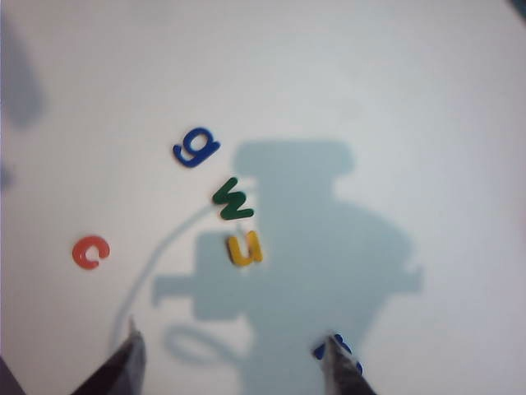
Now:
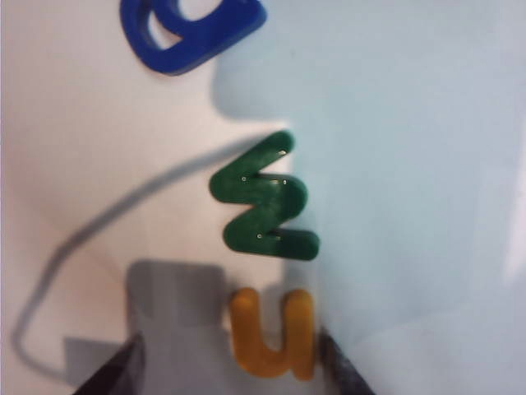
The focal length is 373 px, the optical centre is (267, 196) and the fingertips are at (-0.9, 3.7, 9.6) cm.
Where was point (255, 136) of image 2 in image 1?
[223, 181]
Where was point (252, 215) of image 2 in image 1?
[228, 206]
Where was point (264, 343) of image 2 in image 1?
[242, 255]
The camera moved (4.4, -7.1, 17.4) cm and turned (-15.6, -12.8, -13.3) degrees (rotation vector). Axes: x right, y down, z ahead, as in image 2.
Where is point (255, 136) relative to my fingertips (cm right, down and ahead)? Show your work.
In image 1: (223, 181)
Lens distortion: small
Without the rotation = (223, 181) rotated by (15.6, 12.8, 13.3) degrees = (324, 76)
Disparity in x = 324 - 255 = 69 px
Pixels from centre = 324 - 267 = 57 px
Depth = (focal length × move right - pixels from centre × move ahead) / disparity = (373 × 4.4 - 57 × 17.4) / 69 = (1641.2 - 991.8) / 69 = 649.4 / 69 = 9.4 cm
Right of the camera = (x - centre x) × depth / focal length = (255 - 267) × 9.4 / 373 = -0.3 cm
Down from the camera = (y - centre y) × depth / focal length = (136 - 196) × 9.4 / 373 = -1.5 cm
From the fingertips = (right, down, depth) - fingertips = (-0.3, -1.5, 9.4) - (-0.9, 3.7, 9.6) = (0.6, -5.2, -0.2) cm
Between the fingers? no
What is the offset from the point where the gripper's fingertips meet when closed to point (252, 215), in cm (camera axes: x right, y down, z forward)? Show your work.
In image 1: (228, 206)
Lens distortion: small
Without the rotation = (228, 206) rotated by (15.6, 12.8, 13.3) degrees = (322, 103)
Disparity in y = 103 - 215 = -112 px
Pixels from centre = 103 - 196 = -93 px
Depth = (focal length × move down - pixels from centre × move ahead) / disparity = (373 × (-7.1) - (-93) × 17.4) / (-112) = (-2648.3 - (-1618.2)) / (-112) = -1030.1 / (-112) = 9.2 cm
Right of the camera = (x - centre x) × depth / focal length = (252 - 267) × 9.2 / 373 = -0.4 cm
Down from the camera = (y - centre y) × depth / focal length = (215 - 196) × 9.2 / 373 = 0.5 cm
From the fingertips = (right, down, depth) - fingertips = (-0.4, 0.5, 9.2) - (-0.9, 3.7, 9.6) = (0.5, -3.2, -0.4) cm
Between the fingers? no
